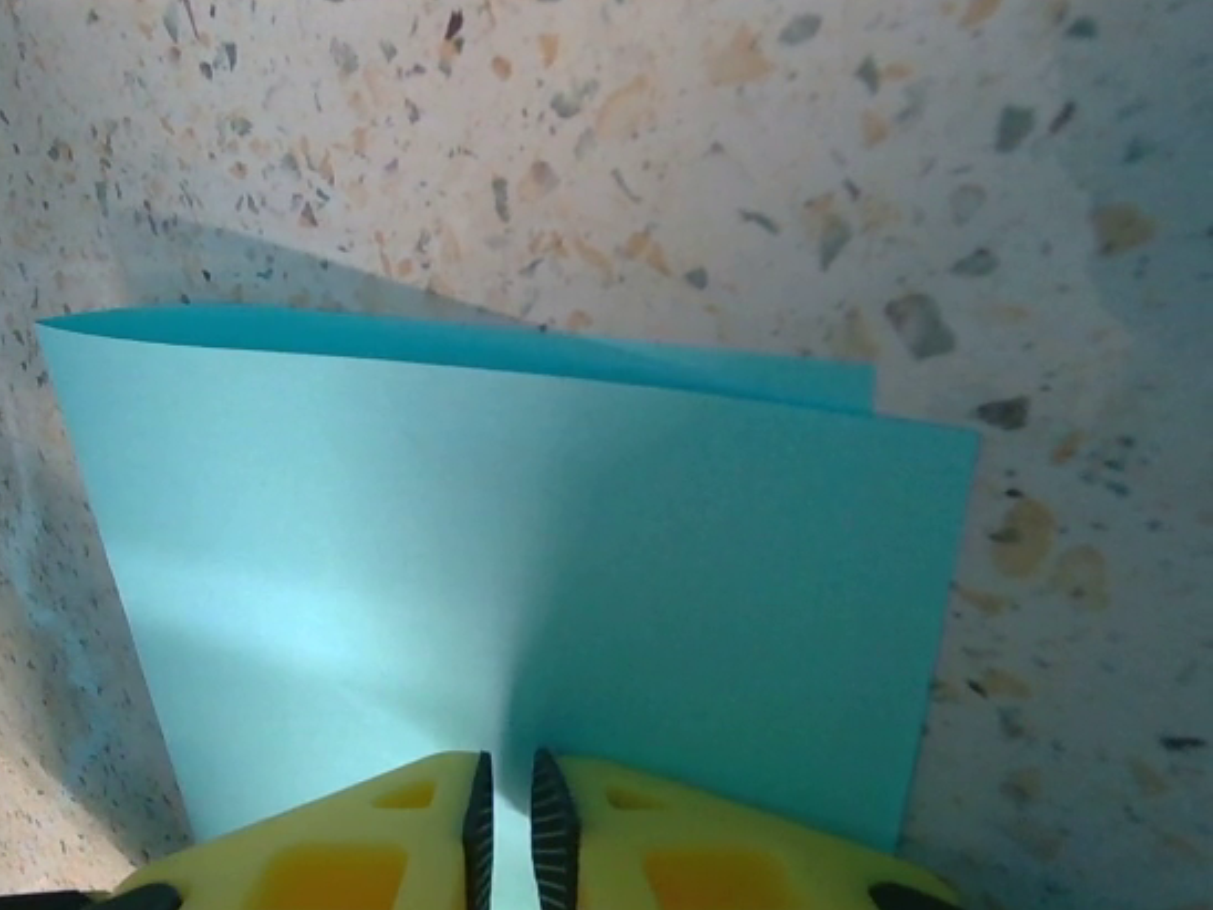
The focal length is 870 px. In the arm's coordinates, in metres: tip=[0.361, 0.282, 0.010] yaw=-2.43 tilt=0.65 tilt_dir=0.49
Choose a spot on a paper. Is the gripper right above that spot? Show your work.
Paper: at (388, 561)
Where the gripper would land: (524, 790)
Error right in the picture: about -0.016 m
Error up in the picture: about 0.024 m
Picture right, in the arm's axes = (cos(yaw), sin(yaw)) = (cos(-2.43), sin(-2.43)) = (-0.757, -0.653)
Picture up, in the arm's axes = (-sin(yaw), cos(yaw)) = (0.653, -0.757)
Move = error right * picture right + error up * picture up = -0.016 * (-0.757, -0.653) + 0.024 * (0.653, -0.757) = (0.028, -0.008) m
New position = tip + move = (0.361, 0.282) + (0.028, -0.008) = (0.389, 0.274) m
Distance to move = sqrt(0.028^2 + (-0.008)^2) = 0.029 m
Lined up (within 0.02 m)? 0.029 >= 0.02, so no
